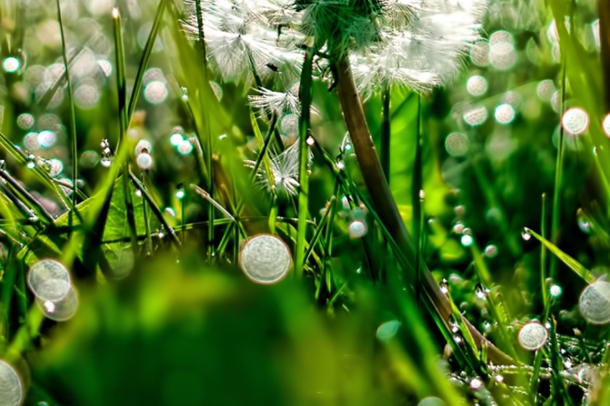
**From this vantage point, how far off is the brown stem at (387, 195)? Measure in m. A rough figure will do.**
0.21

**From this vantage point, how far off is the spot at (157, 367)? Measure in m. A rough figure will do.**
0.17

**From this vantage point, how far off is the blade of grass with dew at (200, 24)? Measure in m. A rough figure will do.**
0.22

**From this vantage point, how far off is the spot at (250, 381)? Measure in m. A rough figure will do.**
0.16

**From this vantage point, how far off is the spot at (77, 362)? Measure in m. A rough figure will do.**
0.17

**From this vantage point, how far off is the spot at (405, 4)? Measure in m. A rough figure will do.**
0.22

